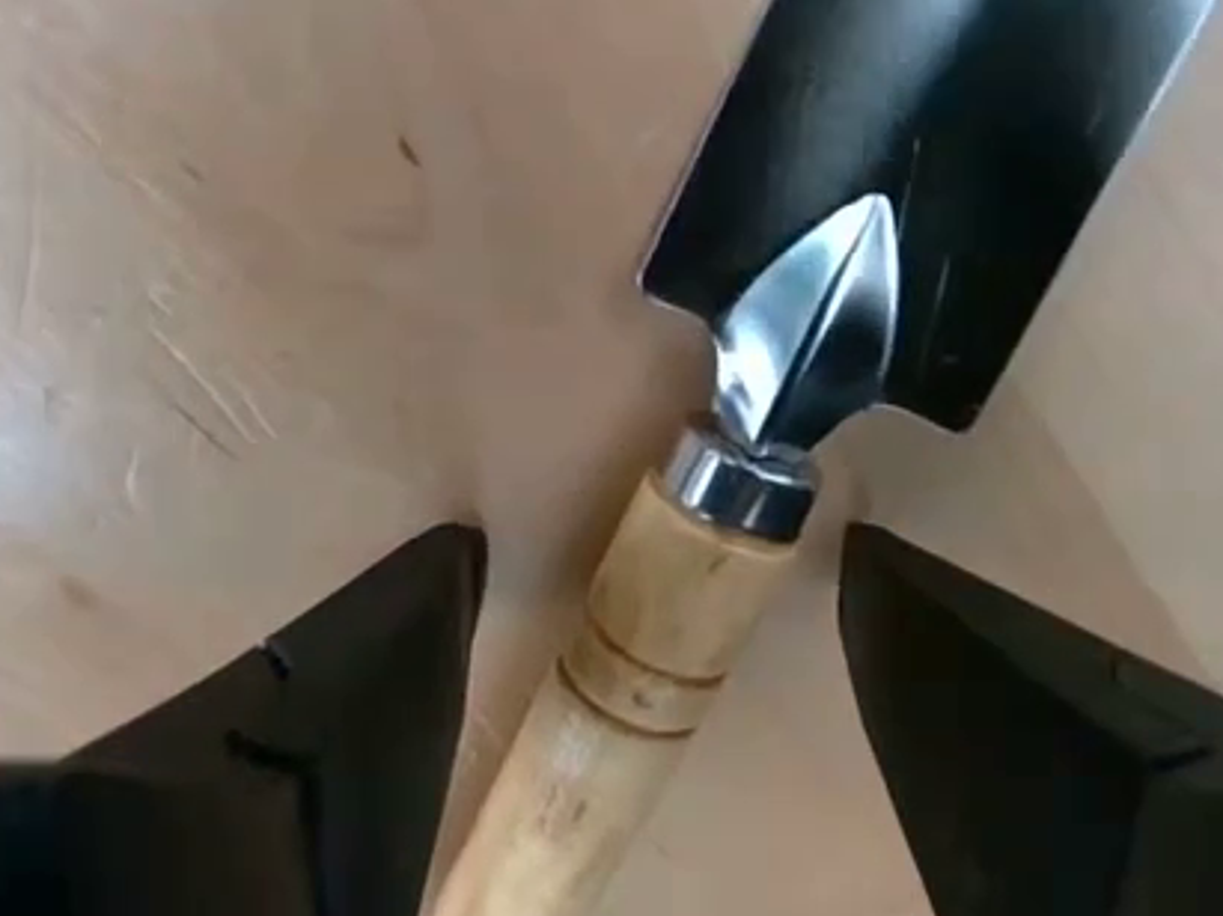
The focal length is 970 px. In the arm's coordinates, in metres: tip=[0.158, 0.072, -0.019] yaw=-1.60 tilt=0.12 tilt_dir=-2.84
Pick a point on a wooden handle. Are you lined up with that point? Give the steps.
Wooden handle: pixel (623, 706)
Going straight down, the gripper lands at: (666, 566)
Offset right in the image ~ -0.006 m
Offset up in the image ~ -0.002 m
Image right, in the arm's axes = (cos(yaw), sin(yaw)) = (cos(-1.60), sin(-1.60)) = (-0.029, -1.000)
Image up, in the arm's axes = (-sin(yaw), cos(yaw)) = (1.000, -0.029)
Move = offset right * image right + offset up * image up = -0.006 * (-0.029, -1.000) + (-0.002) * (1.000, -0.029) = (-0.002, 0.006) m
Goal = tip + move = (0.158, 0.072) + (-0.002, 0.006) = (0.156, 0.078) m
Distance to move = sqrt((-0.002)**2 + 0.006**2) = 0.006 m
Lined up (within 0.02 m)? 0.006 < 0.02, so yes
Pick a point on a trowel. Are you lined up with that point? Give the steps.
Trowel: pixel (932, 141)
Going straight down, the gripper lands at: (666, 566)
Offset right in the image ~ 0.019 m
Offset up in the image ~ 0.050 m
Image right, in the arm's axes = (cos(yaw), sin(yaw)) = (cos(-1.60), sin(-1.60)) = (-0.029, -1.000)
Image up, in the arm's axes = (-sin(yaw), cos(yaw)) = (1.000, -0.029)
Move = offset right * image right + offset up * image up = 0.019 * (-0.029, -1.000) + 0.050 * (1.000, -0.029) = (0.049, -0.020) m
Goal = tip + move = (0.158, 0.072) + (0.049, -0.020) = (0.207, 0.052) m
Distance to move = sqrt(0.049**2 + (-0.020)**2) = 0.053 m
Lined up (within 0.02 m)? 0.053 >= 0.02, so no
